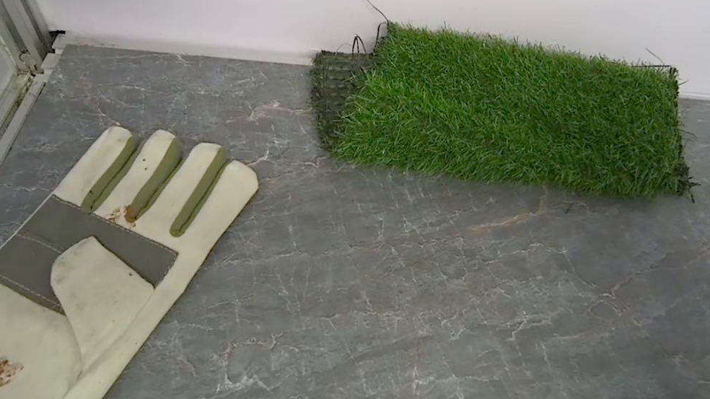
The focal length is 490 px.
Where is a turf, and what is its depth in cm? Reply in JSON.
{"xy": [485, 107], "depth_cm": 48.4}
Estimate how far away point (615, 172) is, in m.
0.478
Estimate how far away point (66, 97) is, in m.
0.456
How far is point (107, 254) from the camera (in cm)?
36.6
